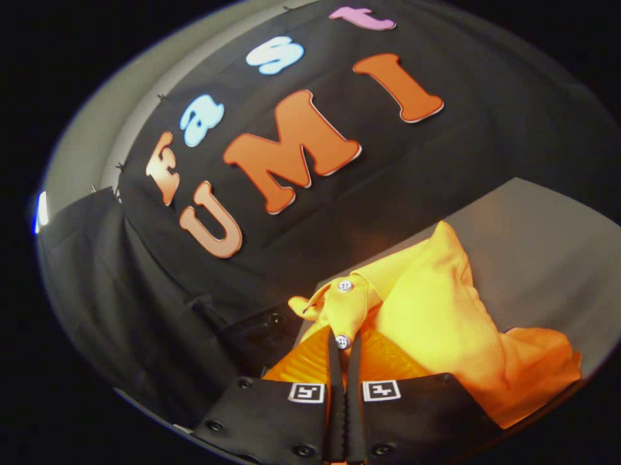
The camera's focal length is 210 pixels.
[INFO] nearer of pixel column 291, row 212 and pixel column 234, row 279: Pixel column 291, row 212.
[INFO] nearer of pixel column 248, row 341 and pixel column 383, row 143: Pixel column 383, row 143.
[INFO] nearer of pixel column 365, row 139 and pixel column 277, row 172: Pixel column 365, row 139.
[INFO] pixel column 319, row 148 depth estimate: 55.8 cm.
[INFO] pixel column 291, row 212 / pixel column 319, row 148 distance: 24.4 cm.
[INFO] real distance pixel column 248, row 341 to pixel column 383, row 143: 121.2 cm.
